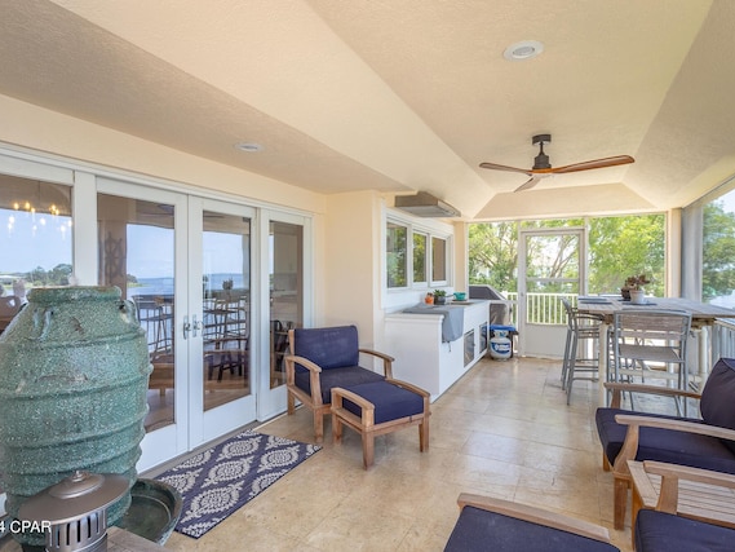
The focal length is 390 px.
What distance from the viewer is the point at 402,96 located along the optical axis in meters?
2.80

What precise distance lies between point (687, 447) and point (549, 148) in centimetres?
287

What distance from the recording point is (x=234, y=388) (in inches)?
141

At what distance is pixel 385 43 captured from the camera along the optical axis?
216 cm

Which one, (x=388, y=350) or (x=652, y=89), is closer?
(x=652, y=89)

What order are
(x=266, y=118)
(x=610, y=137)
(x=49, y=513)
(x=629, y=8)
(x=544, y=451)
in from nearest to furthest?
(x=49, y=513)
(x=629, y=8)
(x=266, y=118)
(x=544, y=451)
(x=610, y=137)

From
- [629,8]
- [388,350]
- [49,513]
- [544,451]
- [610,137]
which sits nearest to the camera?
[49,513]

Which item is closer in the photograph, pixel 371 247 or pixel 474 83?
pixel 474 83

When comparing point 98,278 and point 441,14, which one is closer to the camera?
point 441,14

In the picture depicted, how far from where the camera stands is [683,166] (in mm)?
3682

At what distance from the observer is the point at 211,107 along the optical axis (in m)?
2.19

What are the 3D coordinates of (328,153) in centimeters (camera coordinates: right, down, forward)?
(-29, -93, 299)

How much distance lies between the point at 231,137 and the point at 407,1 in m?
1.42

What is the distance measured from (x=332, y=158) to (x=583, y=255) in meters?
4.66

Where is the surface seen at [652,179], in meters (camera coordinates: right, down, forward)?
(3.27, -1.11, 4.48)

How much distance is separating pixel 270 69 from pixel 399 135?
1414 millimetres

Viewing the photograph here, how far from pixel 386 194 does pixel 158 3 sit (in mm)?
3029

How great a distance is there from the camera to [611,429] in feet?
7.79

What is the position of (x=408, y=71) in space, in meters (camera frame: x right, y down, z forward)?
(0.26, -1.28, 2.45)

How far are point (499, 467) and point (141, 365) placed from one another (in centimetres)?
248

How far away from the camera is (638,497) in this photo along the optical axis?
188 centimetres

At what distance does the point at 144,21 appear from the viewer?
1.59 meters

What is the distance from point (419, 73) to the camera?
247 centimetres
